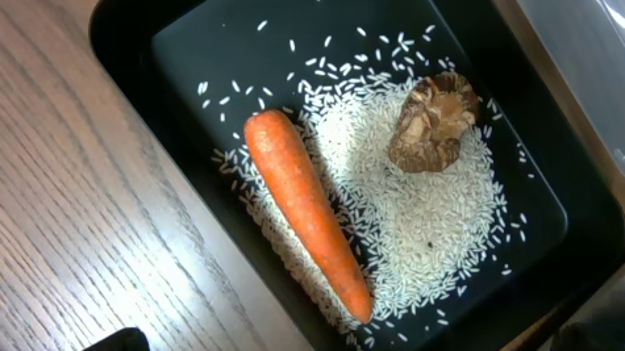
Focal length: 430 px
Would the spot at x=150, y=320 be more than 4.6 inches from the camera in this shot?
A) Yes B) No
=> A
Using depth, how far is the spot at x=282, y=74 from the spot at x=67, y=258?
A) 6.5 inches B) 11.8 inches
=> A
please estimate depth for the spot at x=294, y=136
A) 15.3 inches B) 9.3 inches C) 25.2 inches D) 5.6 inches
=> B
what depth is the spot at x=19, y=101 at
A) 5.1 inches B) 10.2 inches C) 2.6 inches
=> B
